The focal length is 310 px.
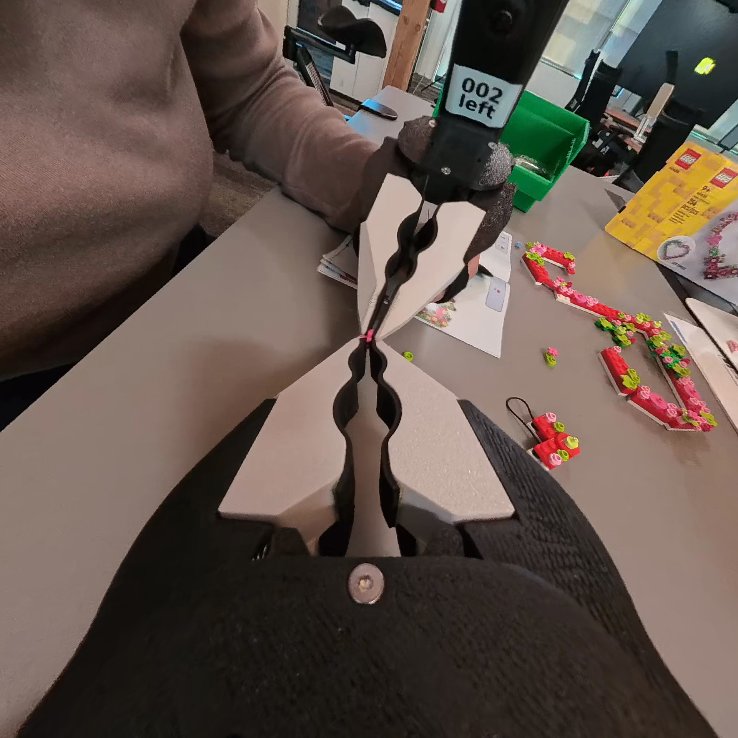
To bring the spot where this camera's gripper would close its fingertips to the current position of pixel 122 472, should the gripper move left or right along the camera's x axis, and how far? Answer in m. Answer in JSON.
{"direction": "left", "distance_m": 0.110}

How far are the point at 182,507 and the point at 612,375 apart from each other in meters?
0.345

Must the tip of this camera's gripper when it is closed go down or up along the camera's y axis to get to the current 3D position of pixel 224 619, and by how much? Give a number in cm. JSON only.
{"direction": "down", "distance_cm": 5.1}

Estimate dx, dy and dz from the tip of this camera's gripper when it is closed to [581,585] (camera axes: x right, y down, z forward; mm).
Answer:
(37, 51, -100)

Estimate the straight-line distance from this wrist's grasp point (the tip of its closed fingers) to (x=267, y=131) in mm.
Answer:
274

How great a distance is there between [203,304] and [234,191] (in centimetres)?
169.9

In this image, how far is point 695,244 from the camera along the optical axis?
491 millimetres

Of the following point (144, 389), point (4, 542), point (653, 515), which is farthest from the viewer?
point (653, 515)

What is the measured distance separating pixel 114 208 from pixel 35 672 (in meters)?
0.204

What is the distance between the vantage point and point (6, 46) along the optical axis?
12.7cm

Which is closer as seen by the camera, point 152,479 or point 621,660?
point 621,660

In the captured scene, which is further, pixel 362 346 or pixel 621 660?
pixel 362 346

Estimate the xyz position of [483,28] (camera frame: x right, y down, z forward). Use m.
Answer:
(0.054, -0.161, 0.147)

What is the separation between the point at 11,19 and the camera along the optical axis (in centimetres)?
12.7

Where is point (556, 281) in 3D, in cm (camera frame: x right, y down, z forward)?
(21.4, -10.0, 35.3)

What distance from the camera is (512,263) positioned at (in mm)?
370

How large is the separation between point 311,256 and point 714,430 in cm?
40.1

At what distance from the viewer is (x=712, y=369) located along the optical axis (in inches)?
13.89

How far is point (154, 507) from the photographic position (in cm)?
13.4

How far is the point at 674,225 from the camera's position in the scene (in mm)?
491

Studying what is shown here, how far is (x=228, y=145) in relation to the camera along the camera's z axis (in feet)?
1.062

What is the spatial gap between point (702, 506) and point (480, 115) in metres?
0.311

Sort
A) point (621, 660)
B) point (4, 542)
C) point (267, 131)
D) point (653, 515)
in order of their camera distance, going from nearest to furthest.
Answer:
point (621, 660), point (4, 542), point (653, 515), point (267, 131)

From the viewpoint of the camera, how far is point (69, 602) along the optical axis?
4.37 inches

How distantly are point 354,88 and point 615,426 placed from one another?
14.075ft

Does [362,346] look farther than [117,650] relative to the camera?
Yes

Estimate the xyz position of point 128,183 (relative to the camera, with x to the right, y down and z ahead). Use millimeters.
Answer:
(-136, -105, 176)
